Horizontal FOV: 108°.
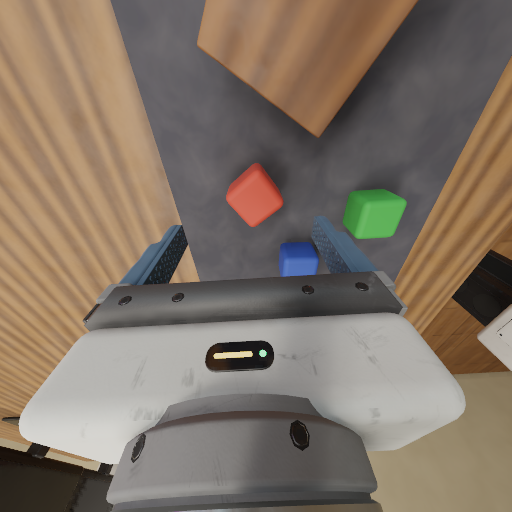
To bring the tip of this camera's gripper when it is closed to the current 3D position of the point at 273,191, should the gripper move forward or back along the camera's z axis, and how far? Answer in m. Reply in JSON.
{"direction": "forward", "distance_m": 0.055}

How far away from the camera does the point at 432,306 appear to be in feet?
1.428

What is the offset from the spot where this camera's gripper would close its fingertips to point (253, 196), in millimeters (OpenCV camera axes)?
(3, -48, 56)

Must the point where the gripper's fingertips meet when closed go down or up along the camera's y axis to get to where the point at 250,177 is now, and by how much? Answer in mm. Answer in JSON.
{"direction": "up", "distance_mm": 66}

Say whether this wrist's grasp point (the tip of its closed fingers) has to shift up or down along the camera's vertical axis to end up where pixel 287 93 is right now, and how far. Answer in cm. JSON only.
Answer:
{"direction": "up", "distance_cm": 12.3}

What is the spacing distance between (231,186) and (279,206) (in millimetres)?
68

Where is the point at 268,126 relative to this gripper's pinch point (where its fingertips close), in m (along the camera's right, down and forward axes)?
(0.021, -0.131, 0.058)

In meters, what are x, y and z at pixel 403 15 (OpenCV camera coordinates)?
(0.104, -0.170, 0.132)

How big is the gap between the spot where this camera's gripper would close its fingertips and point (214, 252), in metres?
0.175

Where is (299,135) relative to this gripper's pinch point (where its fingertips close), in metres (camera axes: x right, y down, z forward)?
(0.059, -0.125, 0.064)

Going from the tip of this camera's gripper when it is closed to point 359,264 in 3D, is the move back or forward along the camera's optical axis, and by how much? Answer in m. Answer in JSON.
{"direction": "back", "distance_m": 0.061}

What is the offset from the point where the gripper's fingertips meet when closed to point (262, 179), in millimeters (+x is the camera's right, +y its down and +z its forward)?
(14, -64, 46)

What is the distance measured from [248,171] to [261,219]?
0.060m

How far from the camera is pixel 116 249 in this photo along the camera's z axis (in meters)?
0.320

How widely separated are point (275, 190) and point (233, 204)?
0.172ft

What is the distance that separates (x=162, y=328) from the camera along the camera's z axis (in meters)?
0.061

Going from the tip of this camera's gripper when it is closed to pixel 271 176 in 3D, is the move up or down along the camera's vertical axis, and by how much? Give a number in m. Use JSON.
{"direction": "up", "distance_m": 0.086}

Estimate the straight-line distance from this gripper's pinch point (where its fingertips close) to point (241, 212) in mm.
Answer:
76

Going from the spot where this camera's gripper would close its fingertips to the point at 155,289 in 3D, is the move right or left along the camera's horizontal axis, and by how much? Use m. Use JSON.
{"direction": "left", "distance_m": 0.035}

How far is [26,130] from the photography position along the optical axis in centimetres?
22.0
